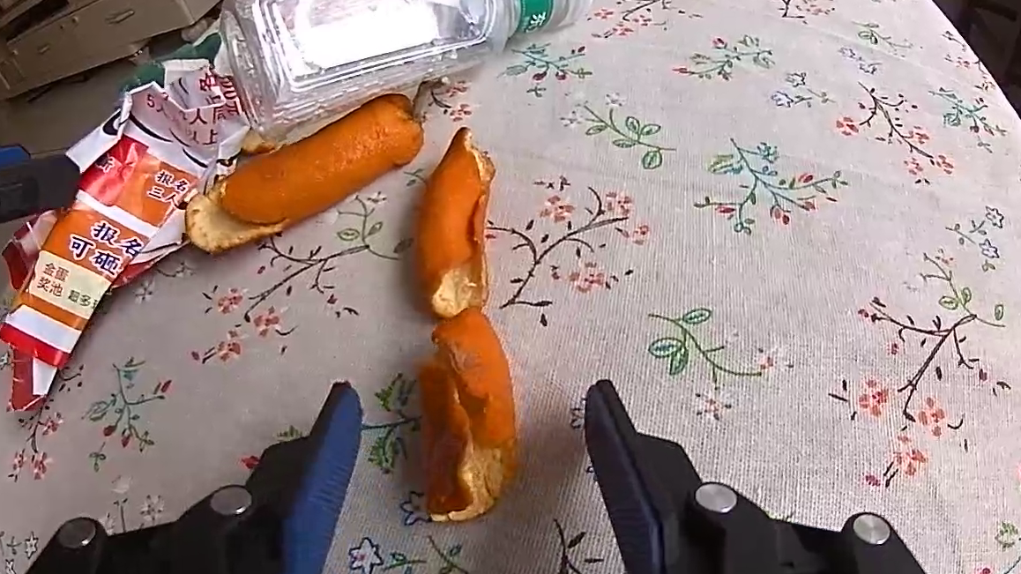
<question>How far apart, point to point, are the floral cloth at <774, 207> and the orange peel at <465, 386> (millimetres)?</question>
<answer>114</answer>
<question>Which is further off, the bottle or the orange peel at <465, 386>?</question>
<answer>bottle</answer>
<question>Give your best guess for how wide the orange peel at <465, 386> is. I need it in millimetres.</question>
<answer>22</answer>
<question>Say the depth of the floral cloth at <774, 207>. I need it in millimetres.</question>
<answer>155</answer>
